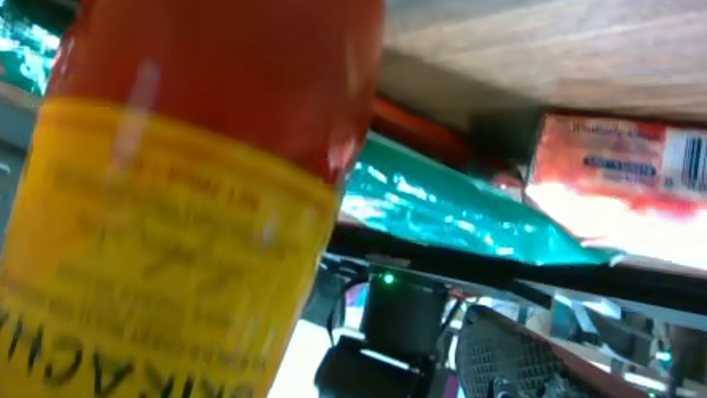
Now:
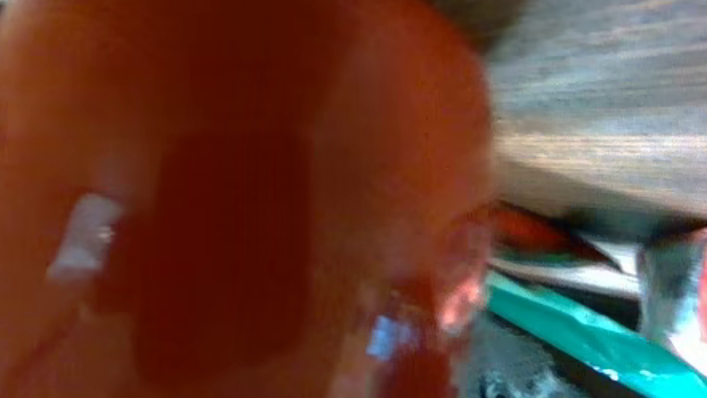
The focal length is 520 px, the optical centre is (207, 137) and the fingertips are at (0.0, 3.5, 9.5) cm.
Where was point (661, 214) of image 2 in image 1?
[524, 107]
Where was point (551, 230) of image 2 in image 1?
[466, 144]
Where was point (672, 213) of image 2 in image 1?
[527, 102]
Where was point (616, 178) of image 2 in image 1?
[482, 68]
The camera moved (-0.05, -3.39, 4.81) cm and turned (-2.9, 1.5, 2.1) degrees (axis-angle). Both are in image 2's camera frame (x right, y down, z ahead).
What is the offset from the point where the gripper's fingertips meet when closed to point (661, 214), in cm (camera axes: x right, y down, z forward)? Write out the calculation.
In image 1: (524, 107)
Lens distortion: small
Corrected for the turn = (524, 107) rotated by (2.9, -1.5, -2.1) degrees = (505, 70)
Shift in x = 505 - 661 = -156 px
Pixels from centre = 505 - 207 = 298 px
Depth = (focal length · move right - pixels from centre · move ahead) / shift = (520 · (-0.05) - 298 · 4.81) / (-156) = (-26 - 1433.38) / (-156) = -1459.38 / (-156) = 9.4 cm
Right of the camera = (x - centre x) · depth / focal length = (661 - 207) · 9.4 / 520 = 8.2 cm
Down from the camera = (y - centre y) · depth / focal length = (214 - 137) · 9.4 / 520 = 1.4 cm
Offset = (right, down, depth) - fingertips = (8.2, 1.4, 9.4) - (0.0, 3.5, 9.5) = (8.2, -2.1, -0.1) cm
Between the fingers? no
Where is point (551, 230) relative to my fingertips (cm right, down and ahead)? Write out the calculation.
In image 1: (466, 144)
Lens distortion: small
Corrected for the turn = (466, 144) rotated by (2.9, -1.5, -2.1) degrees = (449, 109)
Shift in y = 109 - 230 = -121 px
Pixels from centre = 109 - 137 = -28 px
Depth = (focal length · move down - pixels from centre · move ahead) / shift = (520 · (-3.39) - (-28) · 4.81) / (-121) = (-1762.8 - (-134.68)) / (-121) = -1628.12 / (-121) = 13.5 cm
Right of the camera = (x - centre x) · depth / focal length = (551 - 207) · 13.5 / 520 = 8.9 cm
Down from the camera = (y - centre y) · depth / focal length = (230 - 137) · 13.5 / 520 = 2.4 cm
Offset = (right, down, depth) - fingertips = (8.9, 2.4, 13.5) - (0.0, 3.5, 9.5) = (8.9, -1.1, 4.0) cm
Between the fingers? no
